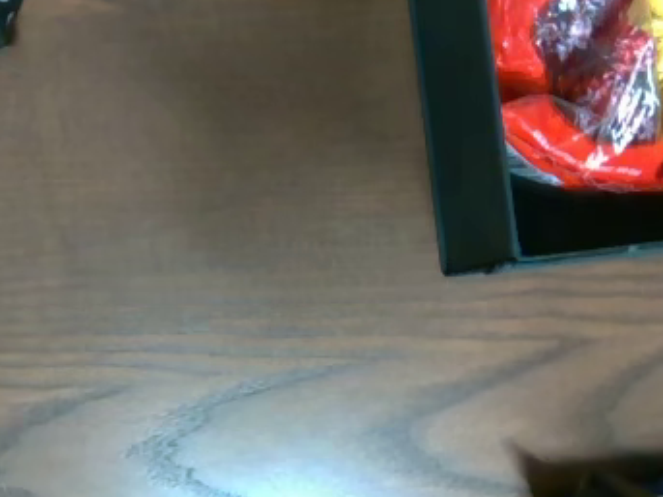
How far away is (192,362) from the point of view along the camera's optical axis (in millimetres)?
289

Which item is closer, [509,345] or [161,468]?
[161,468]

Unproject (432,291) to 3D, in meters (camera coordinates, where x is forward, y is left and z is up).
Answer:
(0.305, -0.047, -0.021)

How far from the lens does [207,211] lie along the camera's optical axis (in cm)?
29.6

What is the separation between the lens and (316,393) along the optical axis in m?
0.29

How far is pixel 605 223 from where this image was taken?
312mm

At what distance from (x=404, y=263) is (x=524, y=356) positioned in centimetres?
7.3

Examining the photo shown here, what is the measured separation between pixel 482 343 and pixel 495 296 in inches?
0.91

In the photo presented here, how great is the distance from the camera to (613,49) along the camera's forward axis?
0.834 ft

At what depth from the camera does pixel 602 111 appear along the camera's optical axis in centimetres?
25.5

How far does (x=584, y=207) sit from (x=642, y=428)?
11.0 cm

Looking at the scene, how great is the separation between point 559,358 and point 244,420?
154 millimetres

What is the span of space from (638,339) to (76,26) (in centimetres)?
31.0

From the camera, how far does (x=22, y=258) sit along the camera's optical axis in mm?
285

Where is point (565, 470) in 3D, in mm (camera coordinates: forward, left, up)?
(304, -111, -107)

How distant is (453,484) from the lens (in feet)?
0.98

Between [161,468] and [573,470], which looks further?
[573,470]

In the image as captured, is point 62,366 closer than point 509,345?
Yes

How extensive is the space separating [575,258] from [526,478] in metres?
0.12

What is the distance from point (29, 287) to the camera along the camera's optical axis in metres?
0.28

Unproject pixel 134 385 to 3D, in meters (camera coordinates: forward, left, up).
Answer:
(0.286, 0.093, -0.065)
